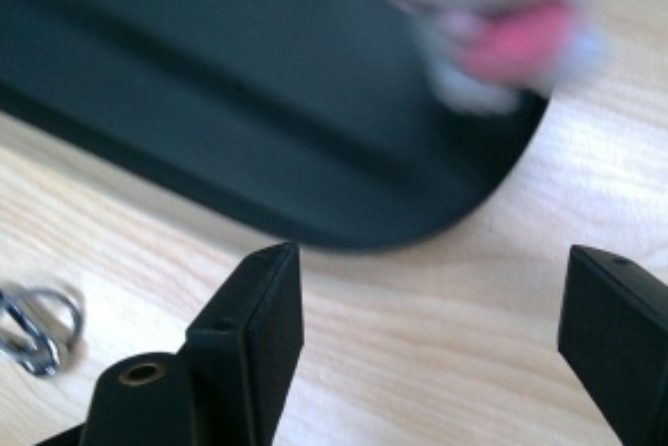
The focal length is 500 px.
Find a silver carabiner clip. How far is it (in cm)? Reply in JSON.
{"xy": [40, 348], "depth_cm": 20.3}
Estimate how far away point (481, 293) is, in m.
0.201
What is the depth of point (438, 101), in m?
0.204
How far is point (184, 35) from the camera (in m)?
0.212
